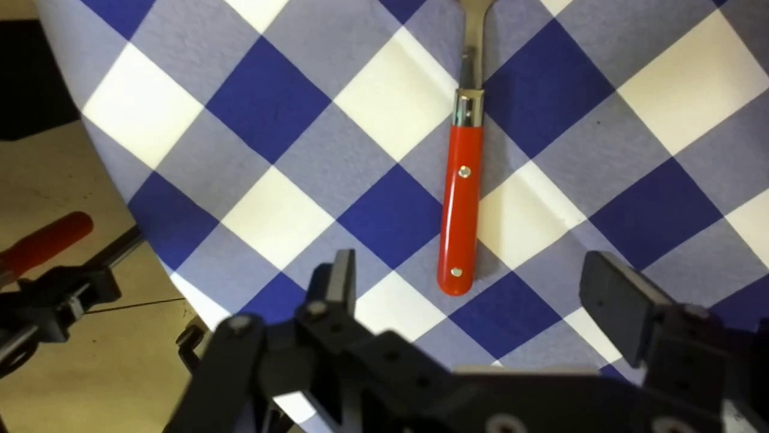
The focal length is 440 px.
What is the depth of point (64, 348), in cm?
142.1
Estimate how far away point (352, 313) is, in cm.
12.7
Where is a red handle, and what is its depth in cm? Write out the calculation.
Location: (465, 140)
Edges: (443, 209), (477, 212)
Size in the image = √((477 - 443)² + (212 - 209)²) = 34 px
Physical size ≈ 1.6 cm
Depth = focal length × physical size / size in the image = 440 × 1.6 / 34 = 20.7 cm
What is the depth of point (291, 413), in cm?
29.1
